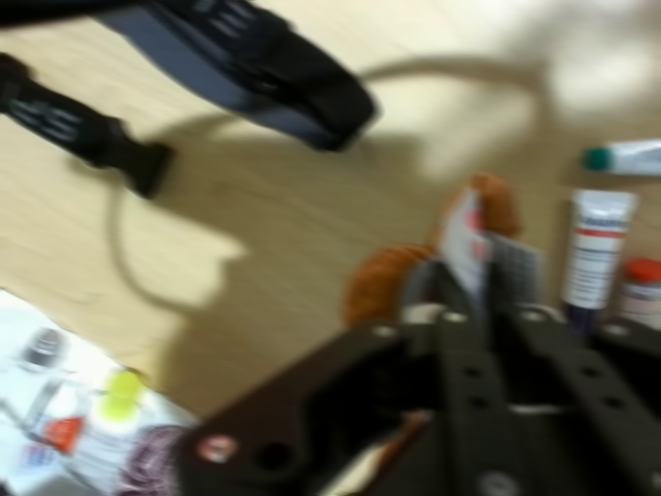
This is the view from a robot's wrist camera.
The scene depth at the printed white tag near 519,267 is 0.153 m.
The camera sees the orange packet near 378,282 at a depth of 0.168 m.
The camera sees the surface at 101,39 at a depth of 0.290 m.
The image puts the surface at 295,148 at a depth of 0.286 m.
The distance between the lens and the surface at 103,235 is 0.334 m.
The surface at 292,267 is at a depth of 0.311 m.
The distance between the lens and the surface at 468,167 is 0.267 m.
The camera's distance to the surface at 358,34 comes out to 0.258 m.
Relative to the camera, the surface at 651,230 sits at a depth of 0.253 m.
